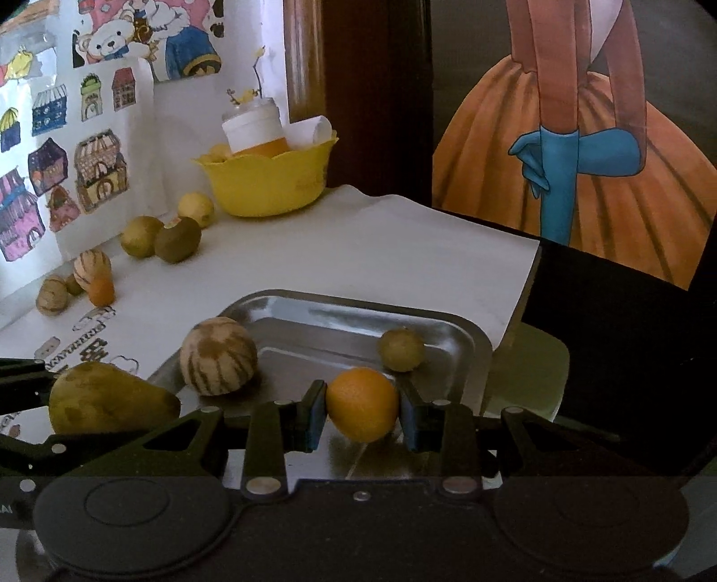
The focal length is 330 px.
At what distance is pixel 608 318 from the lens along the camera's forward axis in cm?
57.0

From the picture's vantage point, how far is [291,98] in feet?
1.55

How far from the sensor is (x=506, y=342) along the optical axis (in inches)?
9.50

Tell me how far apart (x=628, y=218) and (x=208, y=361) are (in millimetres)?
663

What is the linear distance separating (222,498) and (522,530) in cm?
5.0

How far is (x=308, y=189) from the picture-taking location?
0.43 meters

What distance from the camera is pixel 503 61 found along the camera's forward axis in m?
0.44

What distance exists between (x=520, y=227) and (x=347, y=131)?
1.242 ft

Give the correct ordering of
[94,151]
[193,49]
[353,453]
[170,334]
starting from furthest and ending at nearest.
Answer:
1. [193,49]
2. [94,151]
3. [170,334]
4. [353,453]

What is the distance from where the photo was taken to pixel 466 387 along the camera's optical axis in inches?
6.66

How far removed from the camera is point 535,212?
1.855ft

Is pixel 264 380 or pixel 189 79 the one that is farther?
pixel 189 79

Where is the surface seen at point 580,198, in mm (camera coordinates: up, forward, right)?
(202, 493, 397)

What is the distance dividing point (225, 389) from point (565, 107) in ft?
2.08

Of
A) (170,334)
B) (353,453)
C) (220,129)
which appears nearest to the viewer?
(353,453)

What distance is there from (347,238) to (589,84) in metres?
0.50

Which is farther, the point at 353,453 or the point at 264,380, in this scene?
the point at 264,380

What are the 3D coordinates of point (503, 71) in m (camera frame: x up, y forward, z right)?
(0.425, 0.447, 0.252)

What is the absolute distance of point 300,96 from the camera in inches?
18.21

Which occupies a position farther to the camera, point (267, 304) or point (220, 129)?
point (220, 129)

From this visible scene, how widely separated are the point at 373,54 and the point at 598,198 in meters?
0.50

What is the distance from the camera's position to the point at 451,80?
0.51 metres

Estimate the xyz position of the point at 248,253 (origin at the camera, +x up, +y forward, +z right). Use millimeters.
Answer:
(63, 361, -129)
